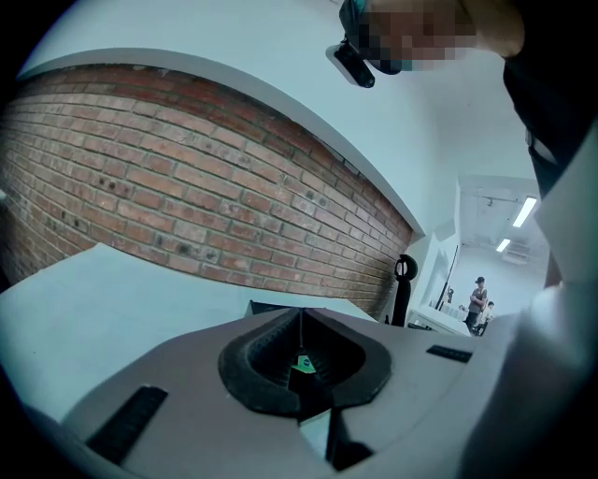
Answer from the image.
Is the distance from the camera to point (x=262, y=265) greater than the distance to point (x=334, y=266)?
nope
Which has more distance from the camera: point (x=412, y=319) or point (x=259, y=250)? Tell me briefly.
Looking at point (x=259, y=250) and point (x=412, y=319), the one further back is point (x=412, y=319).
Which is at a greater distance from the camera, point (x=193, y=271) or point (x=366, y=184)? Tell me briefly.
Between point (x=193, y=271) and point (x=366, y=184), the object deeper in the scene is point (x=366, y=184).
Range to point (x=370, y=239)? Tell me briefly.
Measured from the camera, point (x=370, y=239) is 32 inches away.
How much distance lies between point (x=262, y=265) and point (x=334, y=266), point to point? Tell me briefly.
The distance from point (x=262, y=265) to point (x=334, y=266) is 15 inches.
